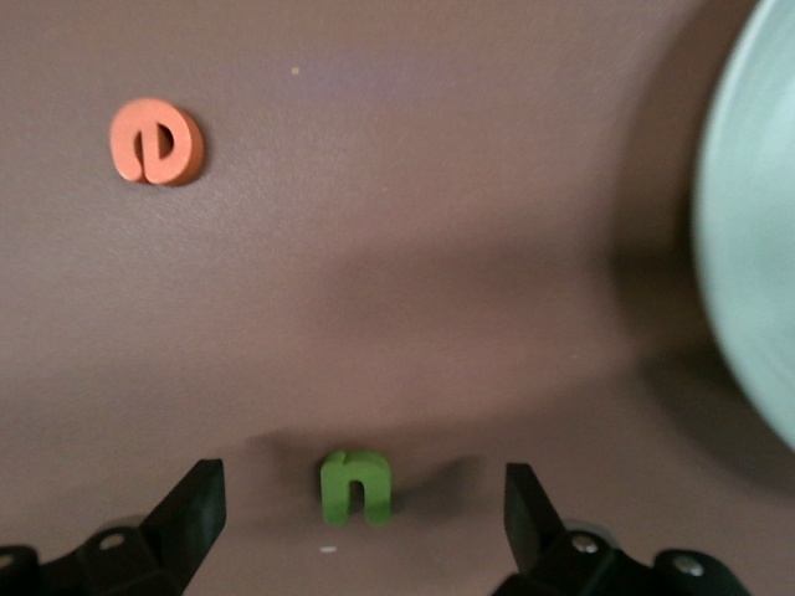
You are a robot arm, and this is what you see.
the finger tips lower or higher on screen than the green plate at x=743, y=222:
lower
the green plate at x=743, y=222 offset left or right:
4 in to the right
